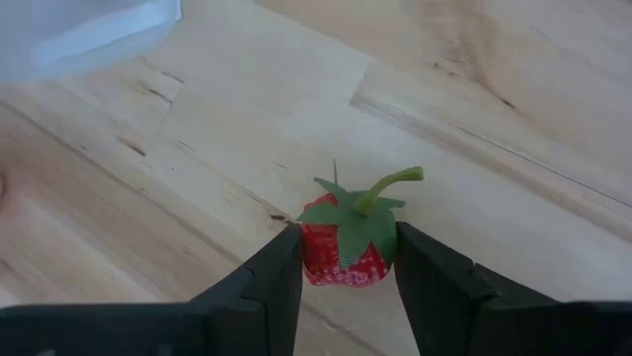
lens-to-toy strawberry near x=346, y=242 distance: 9.1 cm
the spot at x=368, y=335 camera depth: 11.9 cm
depth offset the spot at x=57, y=85 relative to the spot at x=229, y=265: 2.4 cm
distance from the toy strawberry near x=346, y=242 to the spot at x=570, y=297: 8.1 cm
measured depth of the spot at x=321, y=342: 12.3 cm
the spot at x=570, y=297 depth value: 10.6 cm
the spot at x=416, y=189 distance from lens: 11.9 cm
measured distance the spot at x=416, y=189 to the spot at x=268, y=265: 6.8 cm
